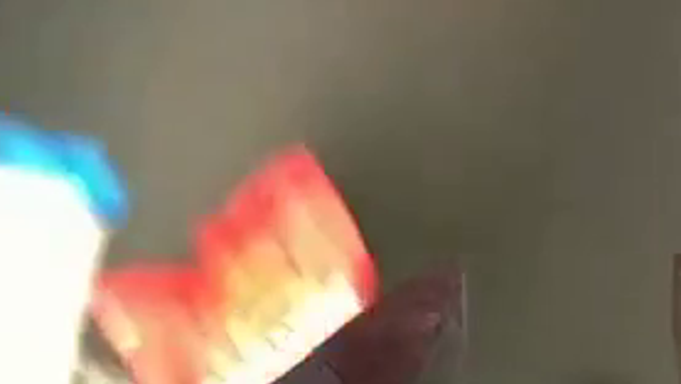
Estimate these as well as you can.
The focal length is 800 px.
In camera coordinates, the surface at (x=665, y=55) has a depth of 26.1cm.
Along the camera's viewing axis, the surface at (x=131, y=141) is 25.8cm out.
The distance from the camera to the surface at (x=490, y=139) is 26.0cm.
The camera depth at the surface at (x=433, y=109) is 26.0cm.
From the lens, the surface at (x=475, y=119) is about 26.0cm away.
The surface at (x=94, y=370) appears at a camera distance of 25.2cm.
Measured point to point, the surface at (x=94, y=370) and the surface at (x=433, y=109) are 13.0cm apart.
